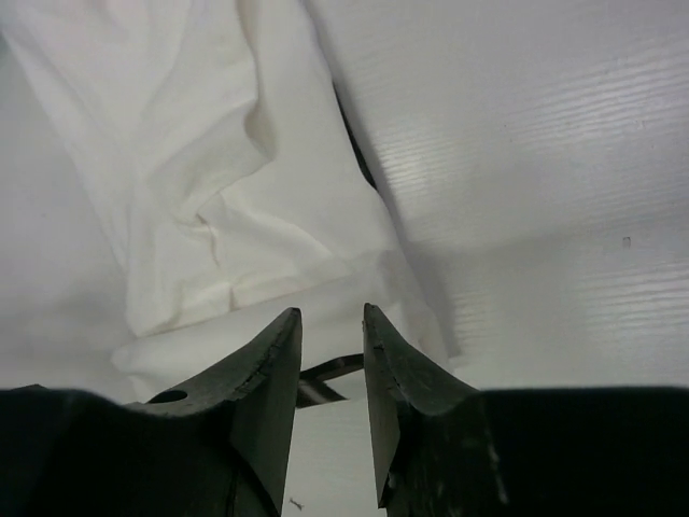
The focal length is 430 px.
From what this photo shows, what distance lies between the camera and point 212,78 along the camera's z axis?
0.26 m

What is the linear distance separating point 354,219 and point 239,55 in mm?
120

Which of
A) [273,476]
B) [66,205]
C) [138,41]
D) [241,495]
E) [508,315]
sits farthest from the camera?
[66,205]

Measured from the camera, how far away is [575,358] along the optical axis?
230mm

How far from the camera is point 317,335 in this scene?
24.7 centimetres

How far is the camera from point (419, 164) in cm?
24.0

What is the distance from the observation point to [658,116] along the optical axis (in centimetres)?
19.5

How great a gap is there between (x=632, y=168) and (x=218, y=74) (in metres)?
0.23

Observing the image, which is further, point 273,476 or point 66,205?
point 66,205

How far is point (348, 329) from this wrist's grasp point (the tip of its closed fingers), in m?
0.09

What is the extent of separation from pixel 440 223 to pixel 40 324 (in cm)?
38.4

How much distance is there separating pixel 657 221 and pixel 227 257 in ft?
0.83

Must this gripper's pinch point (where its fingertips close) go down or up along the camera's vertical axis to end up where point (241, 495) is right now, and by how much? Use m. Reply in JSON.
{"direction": "down", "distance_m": 0.019}

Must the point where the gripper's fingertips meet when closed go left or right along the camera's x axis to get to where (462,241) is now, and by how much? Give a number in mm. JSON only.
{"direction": "right", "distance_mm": 70}

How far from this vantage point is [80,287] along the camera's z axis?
366 mm

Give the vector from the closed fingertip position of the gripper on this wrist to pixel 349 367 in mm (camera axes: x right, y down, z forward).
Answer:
(7, 39, 86)

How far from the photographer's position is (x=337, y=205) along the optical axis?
0.26 meters

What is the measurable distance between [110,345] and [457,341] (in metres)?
0.29

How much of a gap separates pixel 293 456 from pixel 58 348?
0.25m

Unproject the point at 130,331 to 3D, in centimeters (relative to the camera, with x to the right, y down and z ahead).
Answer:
(-18.0, 5.8, 35.3)

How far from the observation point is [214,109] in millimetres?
265

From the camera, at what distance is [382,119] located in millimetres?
242

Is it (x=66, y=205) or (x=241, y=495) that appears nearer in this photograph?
(x=241, y=495)

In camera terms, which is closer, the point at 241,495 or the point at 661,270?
the point at 241,495

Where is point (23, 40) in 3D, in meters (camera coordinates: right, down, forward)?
(-0.233, -0.159, 0.304)

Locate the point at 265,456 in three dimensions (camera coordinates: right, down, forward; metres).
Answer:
(-0.016, 0.038, 0.083)

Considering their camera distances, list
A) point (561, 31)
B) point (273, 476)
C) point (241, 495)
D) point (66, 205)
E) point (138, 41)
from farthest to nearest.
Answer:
point (66, 205), point (138, 41), point (561, 31), point (273, 476), point (241, 495)
